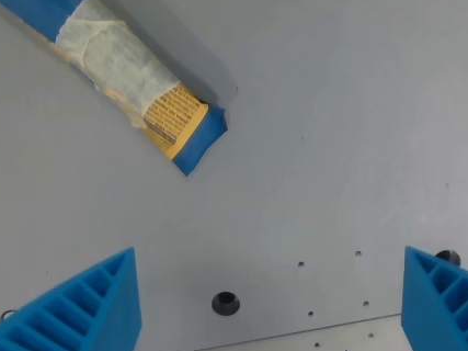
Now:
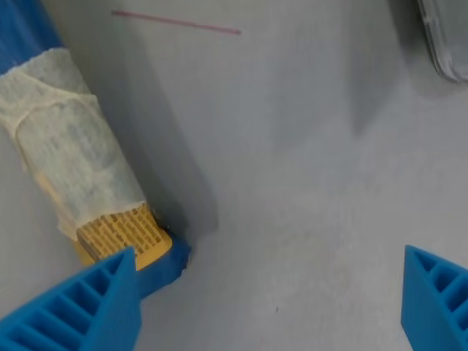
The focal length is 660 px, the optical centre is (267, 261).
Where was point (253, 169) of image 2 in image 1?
[246, 37]
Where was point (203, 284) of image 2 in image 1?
[243, 138]
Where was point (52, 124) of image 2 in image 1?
[103, 47]
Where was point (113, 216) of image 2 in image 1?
[162, 98]
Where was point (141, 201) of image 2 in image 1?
[177, 81]
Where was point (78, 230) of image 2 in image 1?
[144, 117]
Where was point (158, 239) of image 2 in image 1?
[197, 104]
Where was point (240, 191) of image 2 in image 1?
[243, 57]
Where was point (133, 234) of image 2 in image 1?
[179, 106]
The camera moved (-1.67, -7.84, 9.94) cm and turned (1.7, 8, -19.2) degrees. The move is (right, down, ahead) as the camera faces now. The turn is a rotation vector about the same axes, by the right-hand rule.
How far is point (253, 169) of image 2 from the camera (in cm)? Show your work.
In image 1: (246, 37)
Lens distortion: small
Without the rotation = (246, 37) rotated by (-1.7, -8, 19.2) degrees = (227, 47)
Shift in y = 47 - 169 = -122 px
Pixels from centre = 47 - 261 = -214 px
Depth = (focal length * move down - pixels from centre * move ahead) / shift = (660 * (-7.84) - (-214) * 9.94) / (-122) = (-5174.4 - (-2127.16)) / (-122) = -3047.24 / (-122) = 25.0 cm
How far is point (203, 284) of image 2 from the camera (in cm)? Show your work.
In image 1: (243, 138)
Lens distortion: small
Without the rotation = (243, 138) rotated by (-1.7, -8, 19.2) degrees = (191, 140)
Shift in y = 140 - 284 = -144 px
Pixels from centre = 140 - 261 = -121 px
Depth = (focal length * move down - pixels from centre * move ahead) / shift = (660 * (-7.84) - (-121) * 9.94) / (-144) = (-5174.4 - (-1202.74)) / (-144) = -3971.66 / (-144) = 27.6 cm
